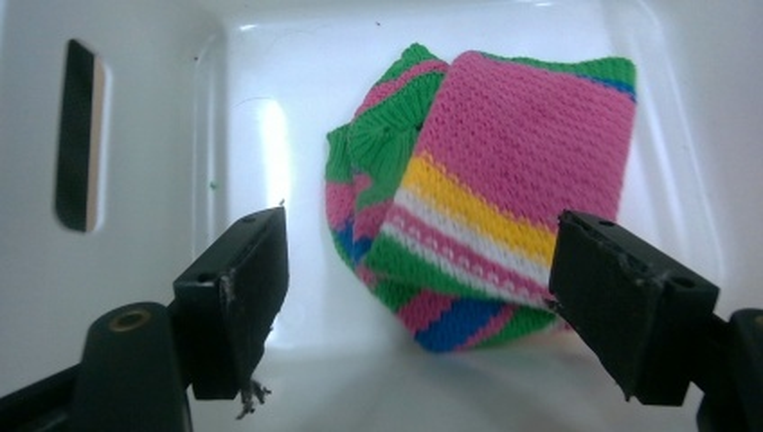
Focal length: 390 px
Does the striped knit cloth at pixel (501, 153) fit in 20 centimeters of space side to side?
a. No b. Yes
b.
Say the depth of the striped knit cloth at pixel (501, 153).
a. 30.8 centimeters b. 9.9 centimeters c. 17.5 centimeters d. 54.3 centimeters
c.
